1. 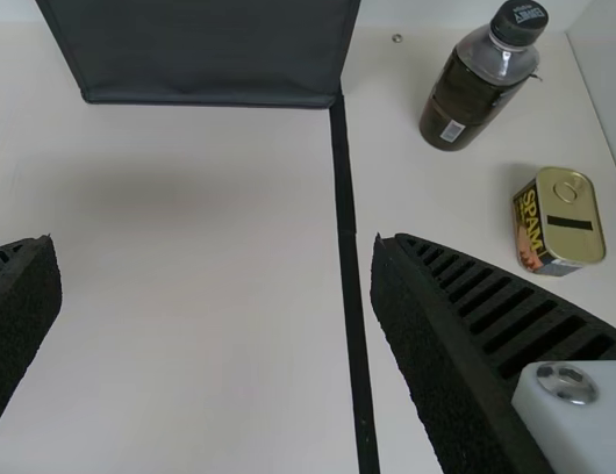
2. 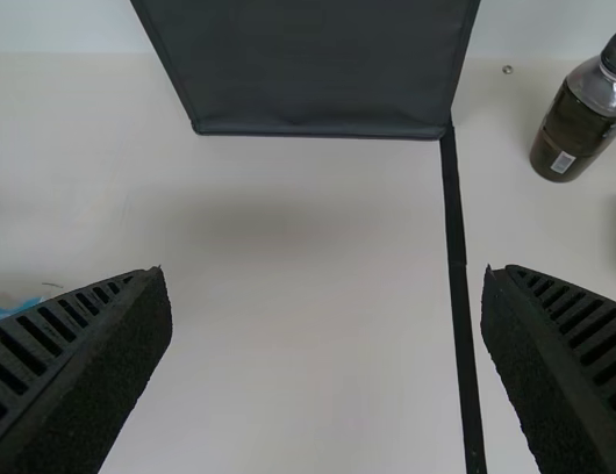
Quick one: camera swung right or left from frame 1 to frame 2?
left
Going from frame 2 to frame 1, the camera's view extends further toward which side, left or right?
right
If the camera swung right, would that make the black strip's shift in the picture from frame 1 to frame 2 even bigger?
no
